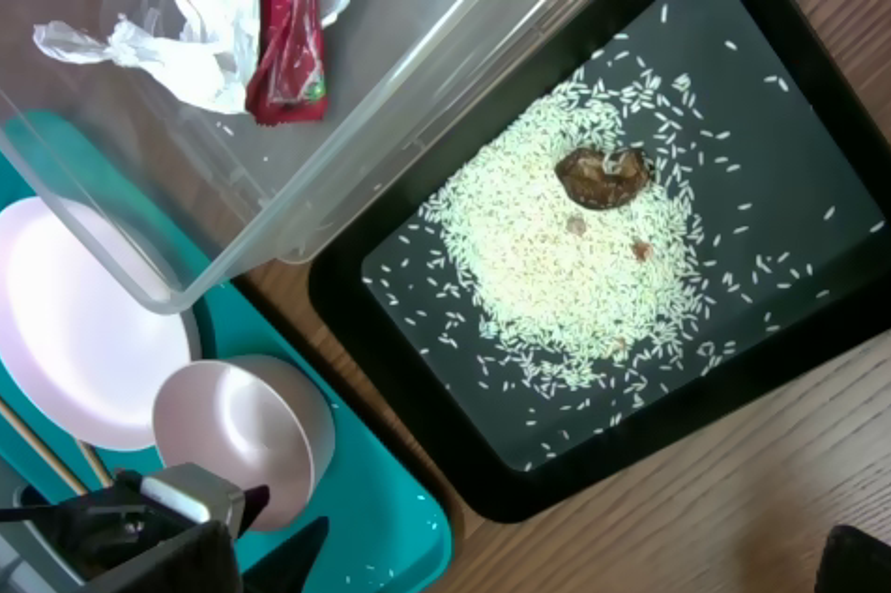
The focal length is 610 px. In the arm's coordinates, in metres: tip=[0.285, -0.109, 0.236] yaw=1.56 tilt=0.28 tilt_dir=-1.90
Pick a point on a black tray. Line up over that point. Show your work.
Black tray: pixel (873, 244)
Where the gripper would land: (649, 252)
Error right in the picture ≈ 0.104 m
Error up in the picture ≈ 0.010 m
Picture right, in the arm's axes = (cos(yaw), sin(yaw)) = (cos(1.56), sin(1.56)) = (0.011, 1.000)
Picture up, in the arm's axes = (-sin(yaw), cos(yaw)) = (-1.000, 0.011)
Move = error right * picture right + error up * picture up = 0.104 * (0.011, 1.000) + 0.010 * (-1.000, 0.011) = (-0.009, 0.104) m
Goal = tip + move = (0.285, -0.109) + (-0.009, 0.104) = (0.276, -0.005) m
Distance to move = sqrt((-0.009)^2 + 0.104^2) = 0.104 m
Lined up already (within 0.02 m)? 0.104 >= 0.02, so no
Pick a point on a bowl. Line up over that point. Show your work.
Bowl: pixel (240, 414)
Where the gripper would land: (649, 252)
Error right in the picture ≈ -0.264 m
Error up in the picture ≈ -0.127 m
Picture right, in the arm's axes = (cos(yaw), sin(yaw)) = (cos(1.56), sin(1.56)) = (0.011, 1.000)
Picture up, in the arm's axes = (-sin(yaw), cos(yaw)) = (-1.000, 0.011)
Move = error right * picture right + error up * picture up = -0.264 * (0.011, 1.000) + (-0.127) * (-1.000, 0.011) = (0.124, -0.265) m
Goal = tip + move = (0.285, -0.109) + (0.124, -0.265) = (0.409, -0.374) m
Distance to move = sqrt(0.124^2 + (-0.265)^2) = 0.293 m
Lined up already (within 0.02 m)? 0.293 >= 0.02, so no
